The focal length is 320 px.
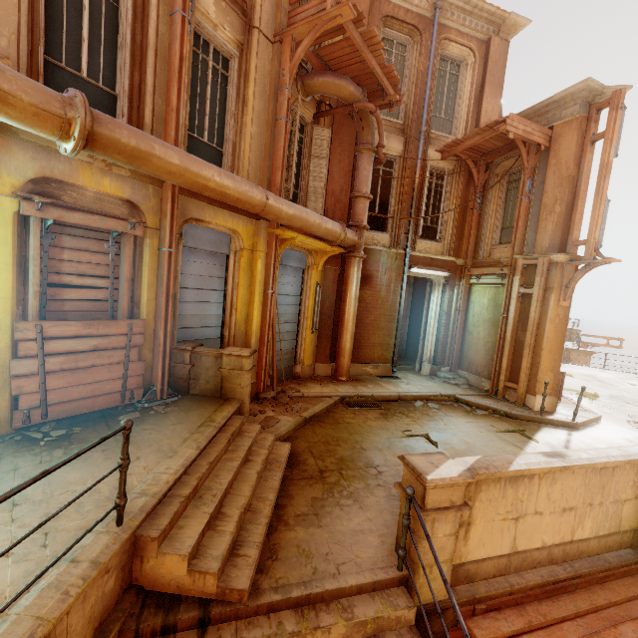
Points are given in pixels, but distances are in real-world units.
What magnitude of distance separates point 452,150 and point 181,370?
10.9 metres

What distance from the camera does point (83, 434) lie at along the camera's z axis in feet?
14.9

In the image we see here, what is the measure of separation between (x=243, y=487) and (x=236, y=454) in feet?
2.16

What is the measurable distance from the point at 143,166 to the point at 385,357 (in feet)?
30.3

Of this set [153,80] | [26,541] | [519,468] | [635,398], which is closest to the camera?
[26,541]

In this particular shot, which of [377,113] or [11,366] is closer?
[11,366]

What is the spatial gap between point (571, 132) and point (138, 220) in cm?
1139

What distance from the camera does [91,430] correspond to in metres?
4.66

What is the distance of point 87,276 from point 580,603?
8.18 m

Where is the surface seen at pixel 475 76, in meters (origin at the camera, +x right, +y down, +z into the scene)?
(5.57, -8.66, 11.38)

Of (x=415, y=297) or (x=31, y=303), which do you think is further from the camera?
(x=415, y=297)

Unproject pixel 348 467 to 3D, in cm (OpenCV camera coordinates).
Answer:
(52, 261, 562)

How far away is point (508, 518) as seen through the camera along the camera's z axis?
3.92 metres

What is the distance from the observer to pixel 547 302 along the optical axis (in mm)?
9227

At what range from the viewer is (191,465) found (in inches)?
167

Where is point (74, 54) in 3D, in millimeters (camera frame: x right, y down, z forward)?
(-3686, -3986, 4805)

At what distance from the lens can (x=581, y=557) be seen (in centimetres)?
441

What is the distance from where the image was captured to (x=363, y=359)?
36.9 feet

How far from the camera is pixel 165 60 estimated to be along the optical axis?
18.0ft

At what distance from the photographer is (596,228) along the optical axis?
834 centimetres

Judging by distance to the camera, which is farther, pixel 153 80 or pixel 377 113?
pixel 377 113

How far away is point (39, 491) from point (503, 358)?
36.2 feet

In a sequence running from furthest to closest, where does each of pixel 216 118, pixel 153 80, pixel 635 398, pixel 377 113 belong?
pixel 635 398
pixel 377 113
pixel 216 118
pixel 153 80
